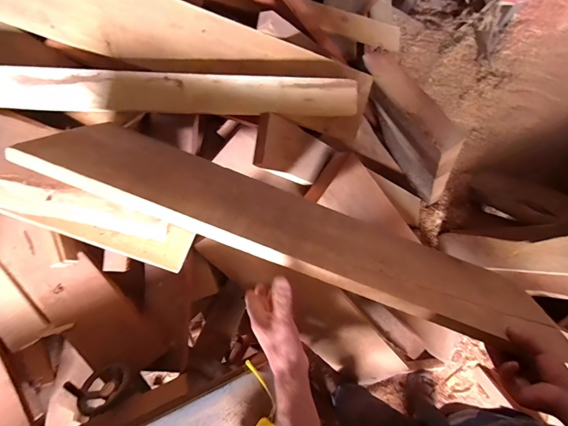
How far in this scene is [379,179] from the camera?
3.712 feet

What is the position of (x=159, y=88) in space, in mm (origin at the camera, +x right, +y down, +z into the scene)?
(-268, -270, 723)

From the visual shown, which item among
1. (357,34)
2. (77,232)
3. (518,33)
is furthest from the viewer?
(518,33)

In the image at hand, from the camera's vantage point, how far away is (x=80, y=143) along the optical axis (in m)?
0.616

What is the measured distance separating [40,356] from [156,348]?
1.898 ft

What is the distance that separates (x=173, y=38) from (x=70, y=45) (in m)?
0.217

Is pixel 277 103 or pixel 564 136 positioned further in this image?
pixel 564 136

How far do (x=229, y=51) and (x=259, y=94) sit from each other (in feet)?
0.461

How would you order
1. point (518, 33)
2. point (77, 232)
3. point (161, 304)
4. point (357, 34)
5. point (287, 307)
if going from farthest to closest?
point (518, 33) > point (357, 34) > point (161, 304) > point (77, 232) > point (287, 307)

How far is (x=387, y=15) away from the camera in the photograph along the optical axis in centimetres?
144.7

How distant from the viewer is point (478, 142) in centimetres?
141.7

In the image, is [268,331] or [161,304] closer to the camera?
[268,331]

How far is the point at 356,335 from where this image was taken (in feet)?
3.469

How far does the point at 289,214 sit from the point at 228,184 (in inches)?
5.49

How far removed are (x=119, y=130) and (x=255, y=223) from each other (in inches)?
15.26

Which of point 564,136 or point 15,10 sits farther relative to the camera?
point 564,136

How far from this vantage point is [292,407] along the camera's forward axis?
16.21 inches

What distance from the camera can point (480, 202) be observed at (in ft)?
4.430

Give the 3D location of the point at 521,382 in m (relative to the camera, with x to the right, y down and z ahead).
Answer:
(0.371, 0.265, 0.488)

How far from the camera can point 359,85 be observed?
810 millimetres

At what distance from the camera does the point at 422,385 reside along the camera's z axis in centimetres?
118.2

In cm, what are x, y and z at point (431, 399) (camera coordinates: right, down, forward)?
(54.5, 68.7, 116.6)

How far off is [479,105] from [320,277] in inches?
51.63
